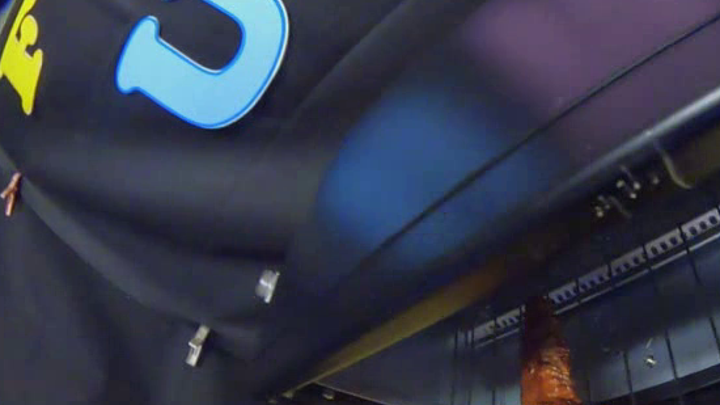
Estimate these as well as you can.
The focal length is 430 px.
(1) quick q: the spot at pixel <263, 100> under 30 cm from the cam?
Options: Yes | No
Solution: No
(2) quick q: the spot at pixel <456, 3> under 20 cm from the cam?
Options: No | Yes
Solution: No
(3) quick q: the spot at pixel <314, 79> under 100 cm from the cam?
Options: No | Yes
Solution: Yes
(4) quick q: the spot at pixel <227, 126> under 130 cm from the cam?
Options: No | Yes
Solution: Yes
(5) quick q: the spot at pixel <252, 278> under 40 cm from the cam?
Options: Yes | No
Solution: No
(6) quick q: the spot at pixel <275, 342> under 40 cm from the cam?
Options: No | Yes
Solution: Yes
